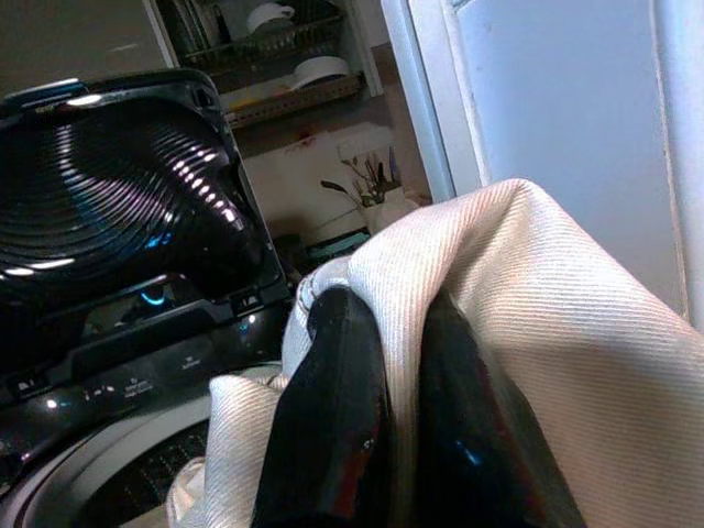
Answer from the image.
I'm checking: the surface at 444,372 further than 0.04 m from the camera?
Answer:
yes
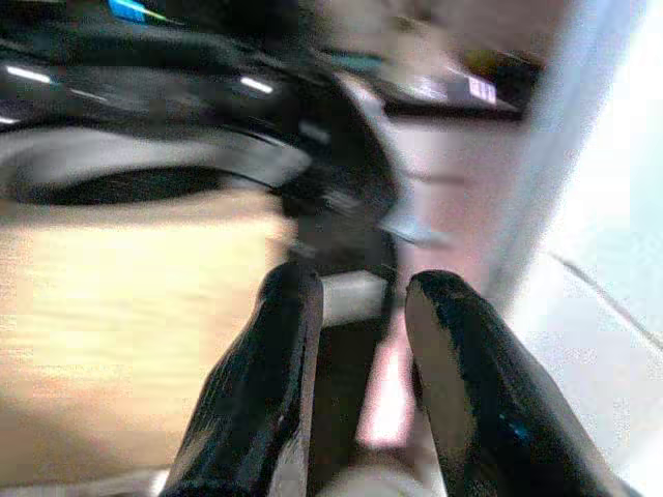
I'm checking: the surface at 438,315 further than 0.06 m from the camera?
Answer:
yes
